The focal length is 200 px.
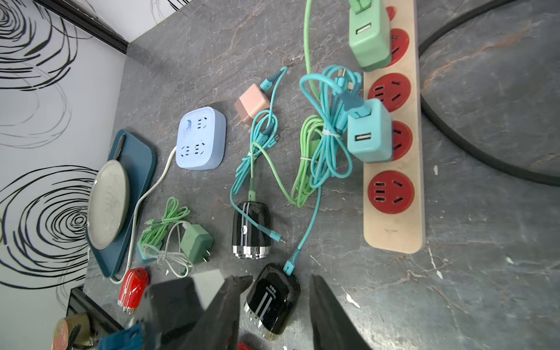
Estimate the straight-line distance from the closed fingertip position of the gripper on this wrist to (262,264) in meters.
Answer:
0.19

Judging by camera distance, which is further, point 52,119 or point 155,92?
point 52,119

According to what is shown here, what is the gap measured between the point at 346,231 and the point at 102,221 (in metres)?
0.58

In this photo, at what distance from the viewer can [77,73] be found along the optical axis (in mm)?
578

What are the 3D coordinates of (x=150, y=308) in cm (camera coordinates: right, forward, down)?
(-6.2, 9.8, 6.3)

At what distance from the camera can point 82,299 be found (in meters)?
0.53

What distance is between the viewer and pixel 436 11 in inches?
8.25

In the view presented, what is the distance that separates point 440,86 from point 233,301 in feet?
0.84

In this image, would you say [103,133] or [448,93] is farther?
[103,133]

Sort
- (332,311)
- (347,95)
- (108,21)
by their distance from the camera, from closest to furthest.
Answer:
(332,311) < (347,95) < (108,21)

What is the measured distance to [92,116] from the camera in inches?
23.86

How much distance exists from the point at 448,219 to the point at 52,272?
34.68 inches

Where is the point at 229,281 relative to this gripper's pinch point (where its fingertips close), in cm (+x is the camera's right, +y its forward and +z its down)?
(-2.1, -0.5, -0.5)

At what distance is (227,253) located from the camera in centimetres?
30.5

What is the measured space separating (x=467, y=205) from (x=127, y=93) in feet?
2.54

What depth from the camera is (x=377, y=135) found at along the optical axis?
14.9 centimetres

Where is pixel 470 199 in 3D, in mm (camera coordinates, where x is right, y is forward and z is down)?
(175, 175, 21)

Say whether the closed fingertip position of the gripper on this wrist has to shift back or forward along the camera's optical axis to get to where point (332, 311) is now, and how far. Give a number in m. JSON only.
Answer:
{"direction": "back", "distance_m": 0.025}

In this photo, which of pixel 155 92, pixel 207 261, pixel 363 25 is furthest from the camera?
pixel 155 92

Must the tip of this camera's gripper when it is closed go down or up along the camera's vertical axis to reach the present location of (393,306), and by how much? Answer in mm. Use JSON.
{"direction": "down", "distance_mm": 70}

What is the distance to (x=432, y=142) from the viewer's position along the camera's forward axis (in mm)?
195

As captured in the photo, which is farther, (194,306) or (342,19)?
(342,19)

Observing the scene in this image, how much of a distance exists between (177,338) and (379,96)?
23.3cm

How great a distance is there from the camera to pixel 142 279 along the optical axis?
37.9 cm

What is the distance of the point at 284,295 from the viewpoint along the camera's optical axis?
0.724ft

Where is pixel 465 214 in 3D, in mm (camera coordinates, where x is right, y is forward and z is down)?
(171, 175, 34)

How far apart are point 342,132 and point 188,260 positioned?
28.6 centimetres
